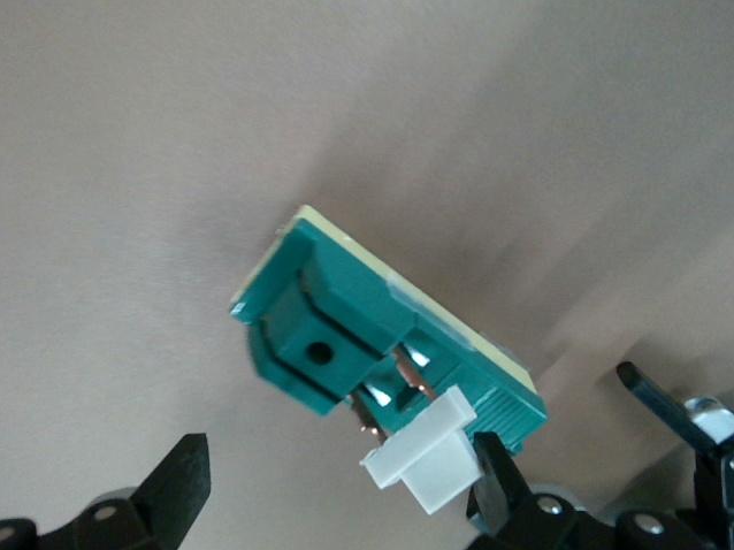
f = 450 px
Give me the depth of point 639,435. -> 20.2 cm, roughly.
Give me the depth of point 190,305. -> 18.2 cm, roughly.
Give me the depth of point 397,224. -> 16.8 cm, roughly.
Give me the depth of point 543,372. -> 19.0 cm, roughly.
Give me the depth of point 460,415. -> 14.2 cm, roughly.
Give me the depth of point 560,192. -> 16.2 cm, roughly.
